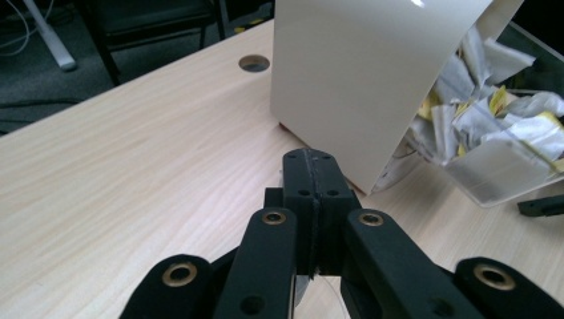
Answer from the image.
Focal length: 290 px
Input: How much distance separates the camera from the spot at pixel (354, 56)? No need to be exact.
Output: 22 cm
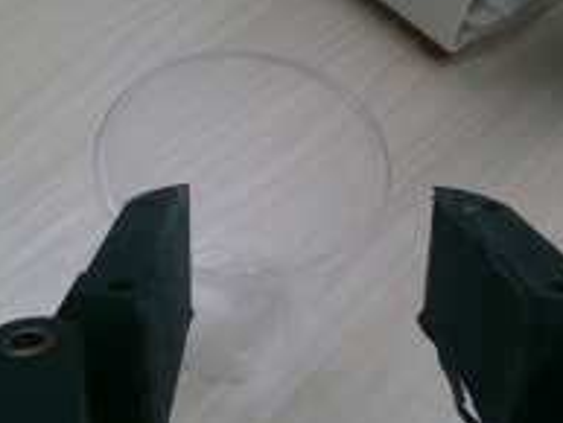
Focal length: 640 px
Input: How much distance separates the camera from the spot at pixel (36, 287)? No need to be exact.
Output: 23 cm
